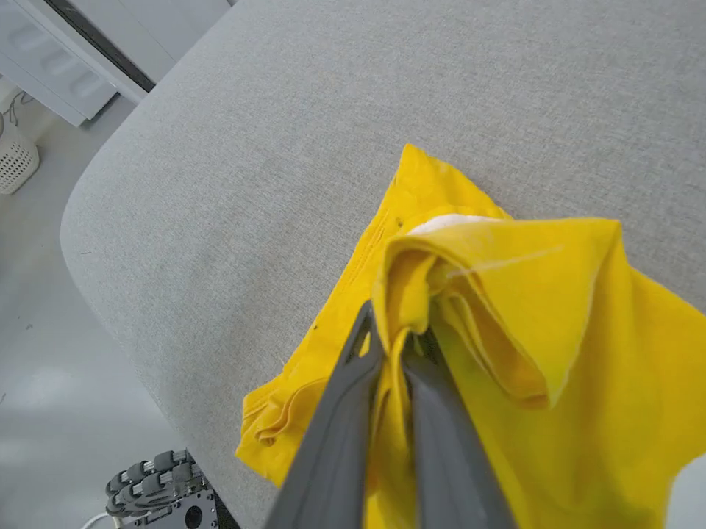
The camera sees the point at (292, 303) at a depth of 9.2 inches.
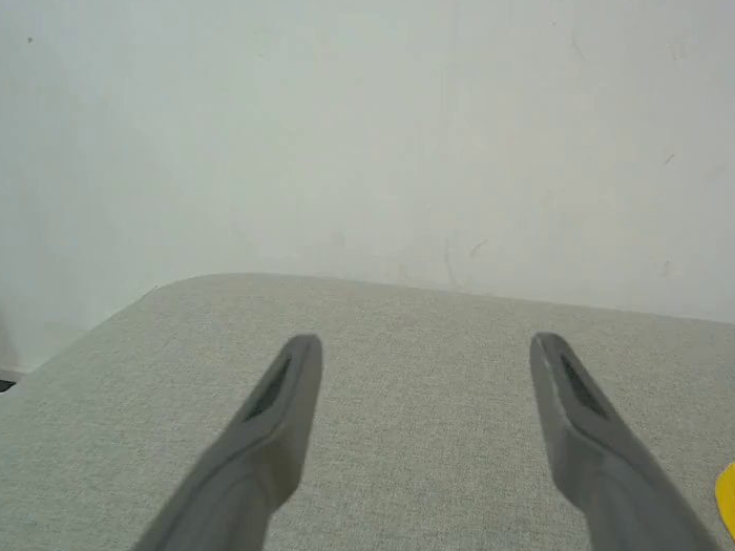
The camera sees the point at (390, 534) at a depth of 9.7 inches.
